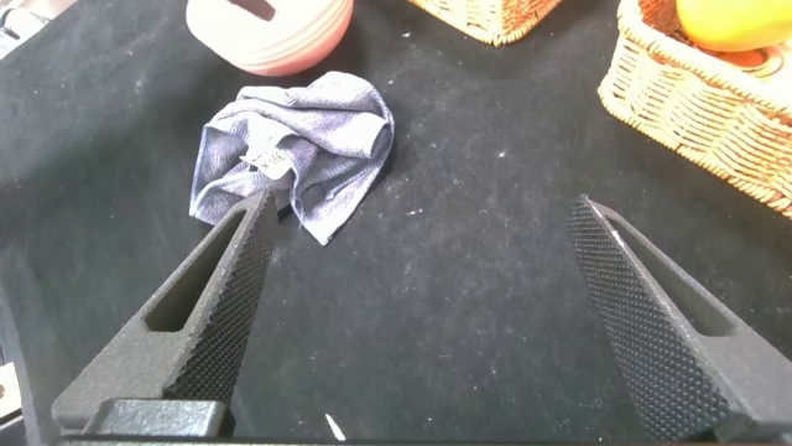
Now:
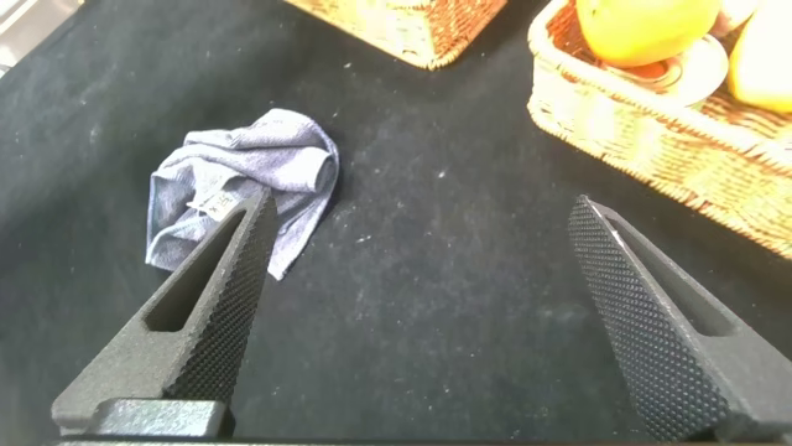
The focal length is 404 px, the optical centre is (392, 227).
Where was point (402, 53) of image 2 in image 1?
[466, 26]
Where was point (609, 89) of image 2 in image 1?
[706, 72]
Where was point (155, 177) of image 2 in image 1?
[208, 128]
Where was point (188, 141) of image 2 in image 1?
[242, 96]
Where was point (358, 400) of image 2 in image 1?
[400, 373]
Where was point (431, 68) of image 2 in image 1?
[496, 44]
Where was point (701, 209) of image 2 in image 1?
[785, 211]
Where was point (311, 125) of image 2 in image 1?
[369, 91]
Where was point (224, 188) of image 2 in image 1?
[278, 146]
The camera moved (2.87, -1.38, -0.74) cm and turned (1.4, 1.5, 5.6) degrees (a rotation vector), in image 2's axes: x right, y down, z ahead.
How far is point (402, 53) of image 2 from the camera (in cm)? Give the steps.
Same point in image 1: (466, 26)
Lens distortion: small
With the camera's turn undone = (466, 26) rotated by (-1.4, -1.5, -5.6) degrees = (435, 33)
Parallax in x = 435 - 402 = 33 px
Pixels from centre = 435 - 392 = 43 px
Depth = (focal length * move right - pixels from centre * move ahead) / parallax = (404 * 2.87 - 43 * (-0.74)) / 33 = (1159.48 - (-31.82)) / 33 = 1191.3 / 33 = 36.1 cm
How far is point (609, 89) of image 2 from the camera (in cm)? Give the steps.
Same point in image 1: (706, 72)
Lens distortion: small
With the camera's turn undone = (706, 72) rotated by (-1.4, -1.5, -5.6) degrees = (671, 58)
Parallax in x = 671 - 609 = 62 px
Pixels from centre = 671 - 392 = 279 px
Depth = (focal length * move right - pixels from centre * move ahead) / parallax = (404 * 2.87 - 279 * (-0.74)) / 62 = (1159.48 - (-206.46)) / 62 = 1365.94 / 62 = 22.0 cm
